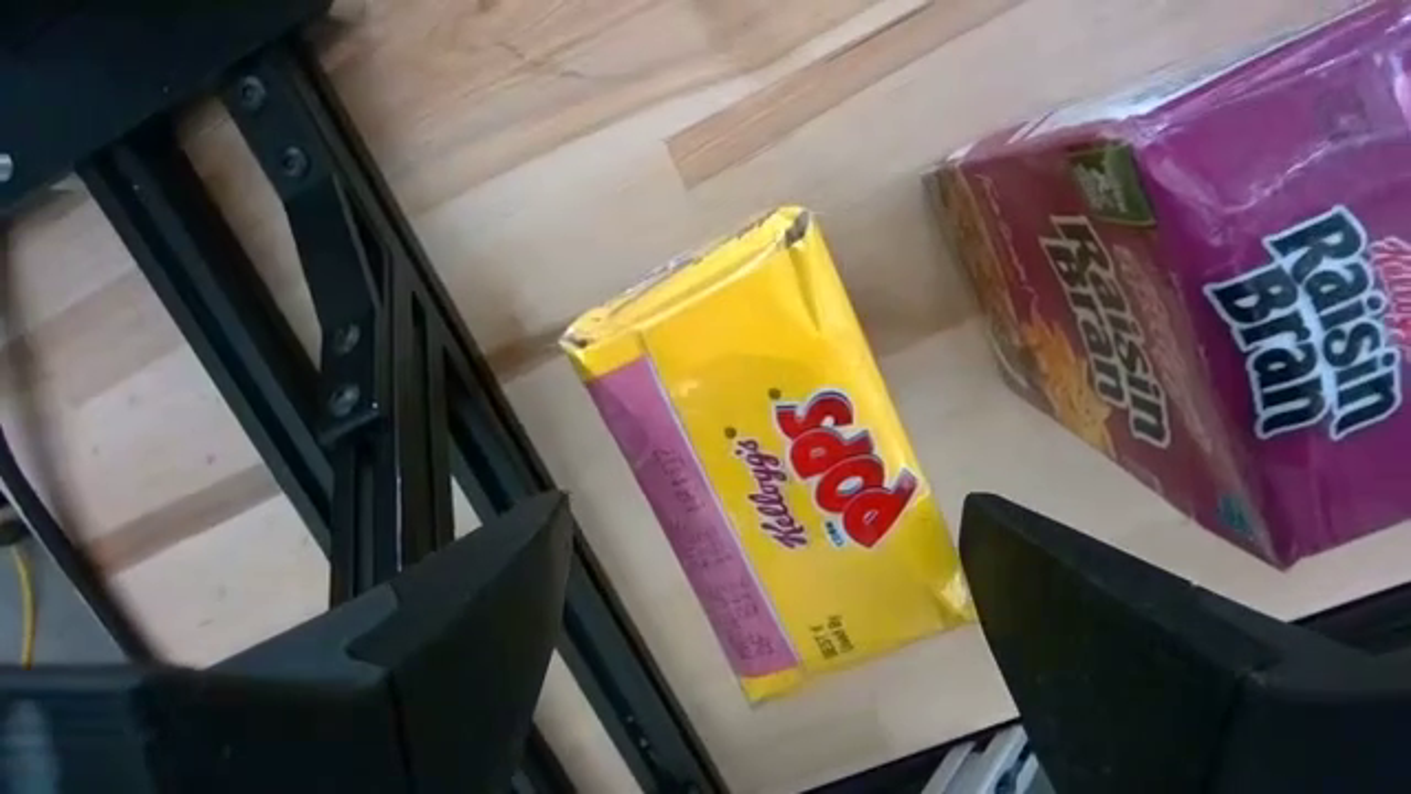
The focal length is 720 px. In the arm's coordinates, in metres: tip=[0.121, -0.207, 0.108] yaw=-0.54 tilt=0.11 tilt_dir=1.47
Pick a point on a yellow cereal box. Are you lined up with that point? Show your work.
Yellow cereal box: at (770, 486)
Going straight down, the gripper lands at: (775, 513)
Gap right in the picture ≈ -0.001 m
Gap up in the picture ≈ 0.005 m
Picture right, in the arm's axes = (cos(yaw), sin(yaw)) = (cos(-0.54), sin(-0.54)) = (0.858, -0.514)
Picture up, in the arm's axes = (-sin(yaw), cos(yaw)) = (0.514, 0.858)
Move = gap right * picture right + gap up * picture up = -0.001 * (0.858, -0.514) + 0.005 * (0.514, 0.858) = (0.002, 0.005) m
Target = tip + move = (0.121, -0.207) + (0.002, 0.005) = (0.123, -0.202) m
Length of the move = sqrt(0.002^2 + 0.005^2) = 0.005 m
Lined up (within 0.02 m)? 0.005 < 0.02, so yes
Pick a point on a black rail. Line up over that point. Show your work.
Black rail: at (378, 420)
Going straight down, the gripper lands at: (775, 513)
Gap right in the picture ≈ -0.098 m
Gap up in the picture ≈ -0.003 m
Picture right, in the arm's axes = (cos(yaw), sin(yaw)) = (cos(-0.54), sin(-0.54)) = (0.858, -0.514)
Picture up, in the arm's axes = (-sin(yaw), cos(yaw)) = (0.514, 0.858)
Move = gap right * picture right + gap up * picture up = -0.098 * (0.858, -0.514) + (-0.003) * (0.514, 0.858) = (-0.086, 0.048) m
Target = tip + move = (0.121, -0.207) + (-0.086, 0.048) = (0.035, -0.159) m
Length of the move = sqrt((-0.086)^2 + 0.048^2) = 0.098 m
Lined up before moving (within 0.02 m)? 0.098 >= 0.02, so no
